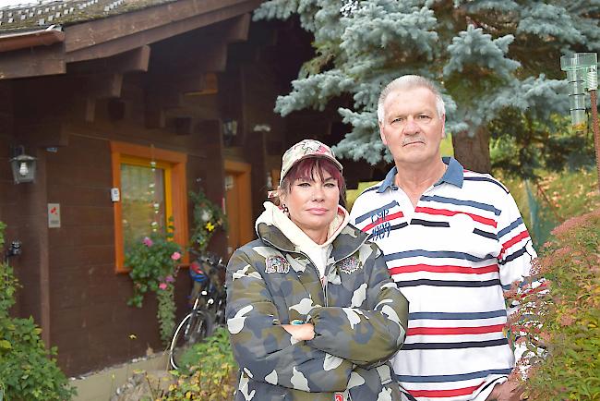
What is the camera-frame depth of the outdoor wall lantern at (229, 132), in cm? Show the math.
Opposite edges: (230, 119), (230, 146)
Real size parallel to the image plane ~ 32.1 cm
Apparent size = 146 - 119 = 27 px
Focal length ~ 730 px
Depth = focal length * real size / apparent size = 730 * 32.1 / 27 = 867.9 cm
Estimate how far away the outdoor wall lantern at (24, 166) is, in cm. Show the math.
Opposite edges: (22, 145), (22, 183)
Real size parallel to the image plane ~ 29.5 cm
Apparent size = 183 - 145 = 38 px
Depth = focal length * real size / apparent size = 730 * 29.5 / 38 = 566.7 cm
